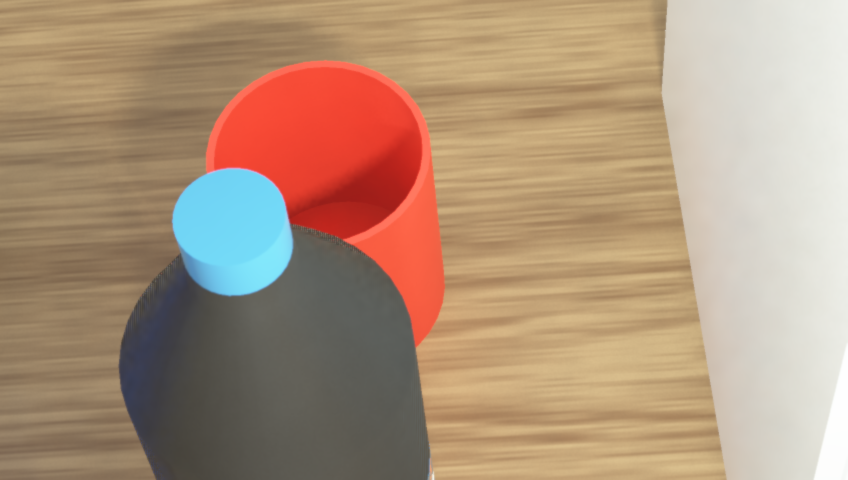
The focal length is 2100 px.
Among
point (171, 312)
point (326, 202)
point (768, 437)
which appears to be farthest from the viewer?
point (326, 202)

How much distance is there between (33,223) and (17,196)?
17mm

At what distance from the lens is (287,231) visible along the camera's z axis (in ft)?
1.827

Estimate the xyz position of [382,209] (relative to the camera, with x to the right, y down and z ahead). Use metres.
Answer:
(-0.018, -0.013, 0.912)

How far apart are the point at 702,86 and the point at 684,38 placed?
0.046m

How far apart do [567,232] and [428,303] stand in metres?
0.077

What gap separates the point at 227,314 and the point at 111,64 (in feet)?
1.375

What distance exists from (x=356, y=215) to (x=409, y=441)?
286 millimetres

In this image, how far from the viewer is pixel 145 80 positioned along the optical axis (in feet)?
3.147

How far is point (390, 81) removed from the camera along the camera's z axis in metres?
0.822

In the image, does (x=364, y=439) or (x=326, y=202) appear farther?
(x=326, y=202)

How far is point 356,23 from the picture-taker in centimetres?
96.8

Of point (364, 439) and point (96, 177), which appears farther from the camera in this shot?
point (96, 177)

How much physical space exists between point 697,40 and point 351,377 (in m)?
0.263

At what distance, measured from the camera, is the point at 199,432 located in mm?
593

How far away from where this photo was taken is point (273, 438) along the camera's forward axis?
23.23 inches

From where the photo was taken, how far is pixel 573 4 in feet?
3.170

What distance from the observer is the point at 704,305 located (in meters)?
0.859

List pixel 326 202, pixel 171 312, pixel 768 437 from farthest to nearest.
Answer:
pixel 326 202 → pixel 768 437 → pixel 171 312

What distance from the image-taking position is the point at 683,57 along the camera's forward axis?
0.845m

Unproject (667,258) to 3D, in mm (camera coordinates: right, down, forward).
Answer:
(104, 8, 896)

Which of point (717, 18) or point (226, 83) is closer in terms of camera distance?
point (717, 18)

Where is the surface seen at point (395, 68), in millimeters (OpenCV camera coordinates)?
(-13, -78, 954)
